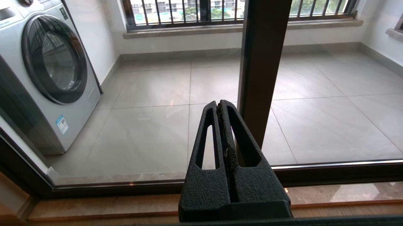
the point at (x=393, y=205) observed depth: 73.3 centimetres
